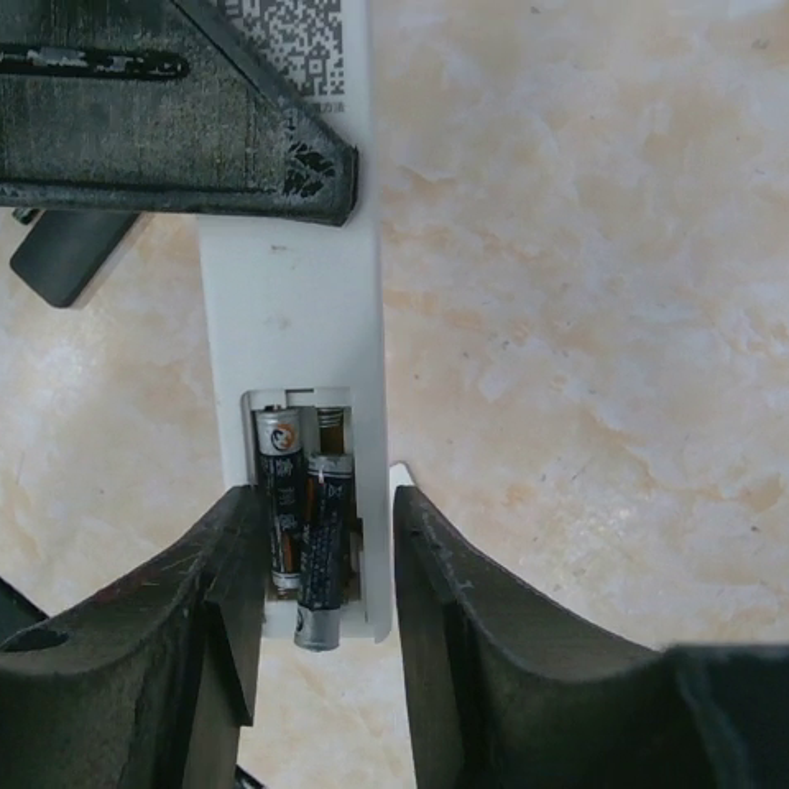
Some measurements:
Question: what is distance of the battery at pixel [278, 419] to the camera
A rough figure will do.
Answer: From the lens, the battery at pixel [278, 419] is about 0.15 metres away.

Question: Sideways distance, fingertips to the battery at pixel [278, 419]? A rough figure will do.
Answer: With respect to the gripper tips, the lateral displacement of the battery at pixel [278, 419] is 0.01 metres left.

